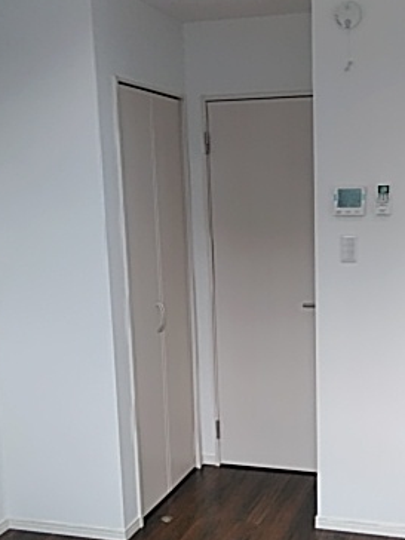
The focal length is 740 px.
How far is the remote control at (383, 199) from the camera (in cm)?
308.0
